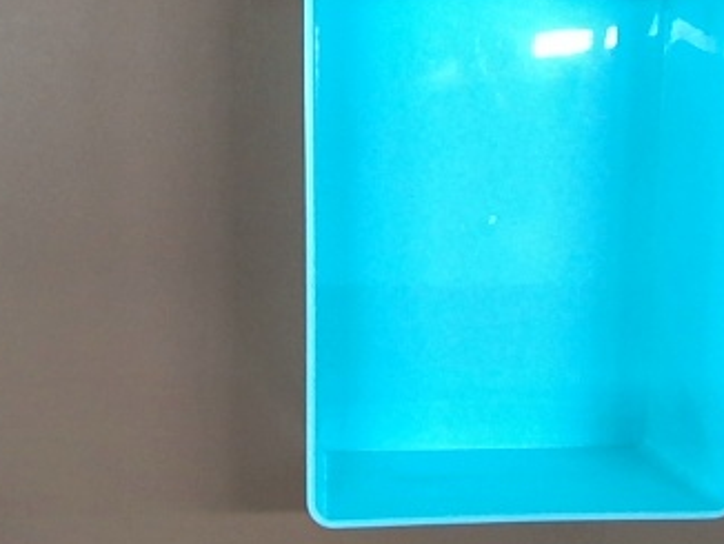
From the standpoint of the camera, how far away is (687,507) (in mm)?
466

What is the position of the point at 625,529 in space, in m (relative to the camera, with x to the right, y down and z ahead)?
(0.174, 0.172, 0.579)

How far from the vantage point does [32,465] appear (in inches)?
21.08

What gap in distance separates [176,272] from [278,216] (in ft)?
0.24

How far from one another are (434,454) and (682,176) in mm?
227

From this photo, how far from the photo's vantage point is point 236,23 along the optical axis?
525mm

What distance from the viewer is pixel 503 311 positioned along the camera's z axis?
557mm

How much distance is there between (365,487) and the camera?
0.50 metres

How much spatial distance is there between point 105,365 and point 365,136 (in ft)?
0.72

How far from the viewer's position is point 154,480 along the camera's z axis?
0.55 m

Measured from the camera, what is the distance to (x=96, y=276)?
529mm

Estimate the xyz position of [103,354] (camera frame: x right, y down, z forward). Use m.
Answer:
(-0.165, 0.052, 0.534)

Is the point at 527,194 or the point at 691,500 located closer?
the point at 691,500

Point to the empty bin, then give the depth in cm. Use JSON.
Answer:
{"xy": [312, 218], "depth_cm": 47.4}

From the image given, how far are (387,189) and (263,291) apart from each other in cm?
10.1

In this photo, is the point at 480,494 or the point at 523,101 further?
the point at 523,101

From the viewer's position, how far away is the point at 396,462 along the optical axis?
0.54m

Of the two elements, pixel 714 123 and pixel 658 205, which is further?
pixel 658 205
